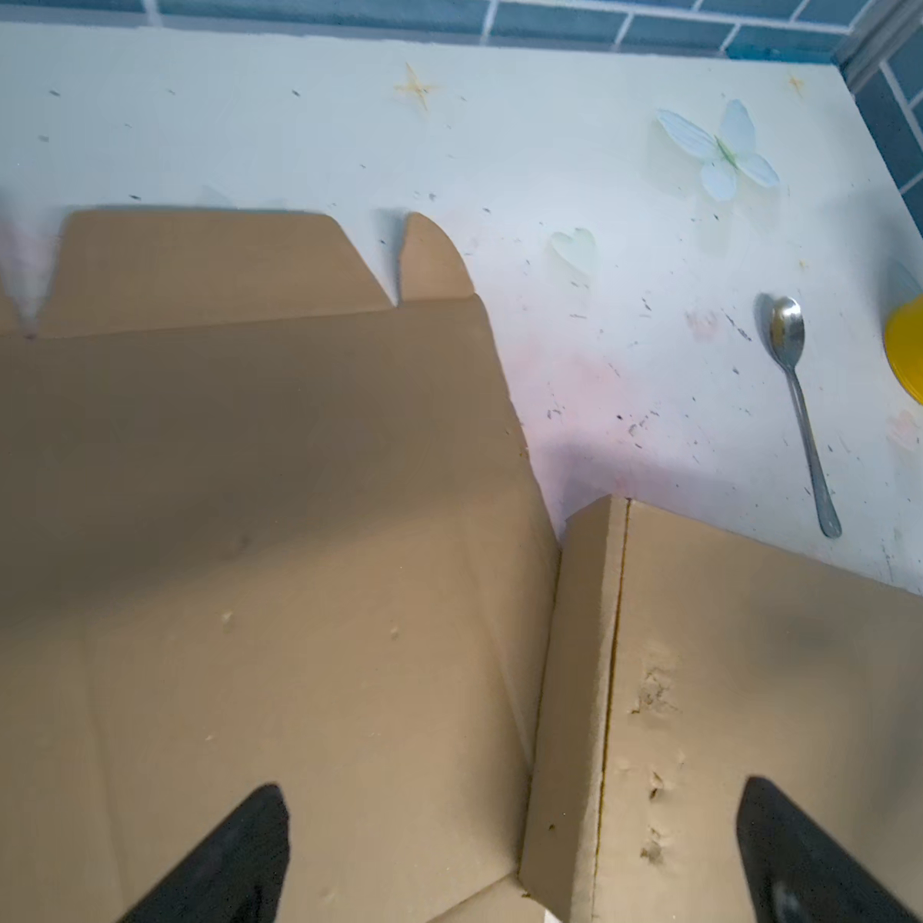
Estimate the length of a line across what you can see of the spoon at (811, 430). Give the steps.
Actual span ≈ 16.6 cm
Edges: (778, 298), (838, 537)
Apparent span = sqrt((838 - 778)^2 + (537 - 298)^2) = 246 px
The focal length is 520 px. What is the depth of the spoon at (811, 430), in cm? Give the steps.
Distance from the camera = focal length * actual span / apparent span = 520 * 16.6 / 246 = 35.1 cm
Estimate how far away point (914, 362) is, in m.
0.415
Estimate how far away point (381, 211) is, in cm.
29.8
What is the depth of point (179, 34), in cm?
28.3
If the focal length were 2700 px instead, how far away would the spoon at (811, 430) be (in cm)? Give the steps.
Distance from the camera = focal length * actual span / apparent span = 2700 * 16.6 / 246 = 182.2 cm
